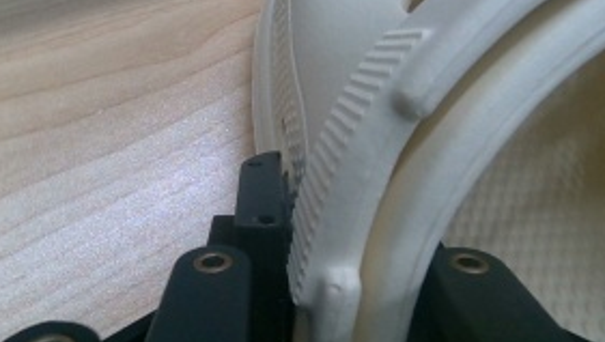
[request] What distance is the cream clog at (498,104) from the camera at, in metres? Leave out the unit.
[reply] 0.069
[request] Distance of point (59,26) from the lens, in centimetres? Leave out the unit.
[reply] 14.6
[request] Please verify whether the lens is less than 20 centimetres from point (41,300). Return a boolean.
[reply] true
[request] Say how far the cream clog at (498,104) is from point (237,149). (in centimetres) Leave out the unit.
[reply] 9.2
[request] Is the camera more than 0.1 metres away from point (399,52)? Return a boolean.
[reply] false
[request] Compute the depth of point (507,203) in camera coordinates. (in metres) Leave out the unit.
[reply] 0.166
